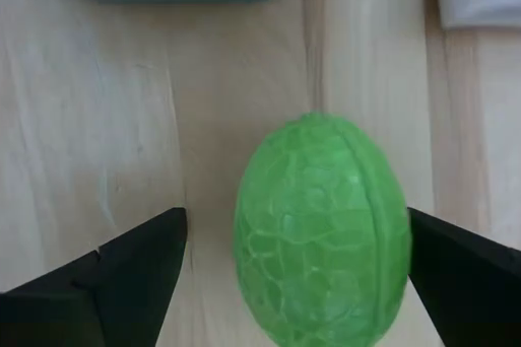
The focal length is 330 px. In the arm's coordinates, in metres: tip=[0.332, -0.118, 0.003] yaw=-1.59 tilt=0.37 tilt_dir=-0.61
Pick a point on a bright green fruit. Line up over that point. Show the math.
Bright green fruit: at (322, 247)
Spot straight below the gripper: (294, 224)
Error right in the image ≈ -0.003 m
Error up in the image ≈ 0.002 m
Image right, in the arm's axes = (cos(yaw), sin(yaw)) = (cos(-1.59), sin(-1.59)) = (-0.019, -1.000)
Image up, in the arm's axes = (-sin(yaw), cos(yaw)) = (1.000, -0.019)
Move = error right × image right + error up × image up = -0.003 × (-0.019, -1.000) + 0.002 × (1.000, -0.019) = (0.002, 0.003) m
Goal = tip + move = (0.332, -0.118) + (0.002, 0.003) = (0.334, -0.115) m
Distance to move = √(0.002² + 0.003²) = 0.004 m
Lined up to begin with (within 0.02 m)? 0.004 < 0.02, so yes
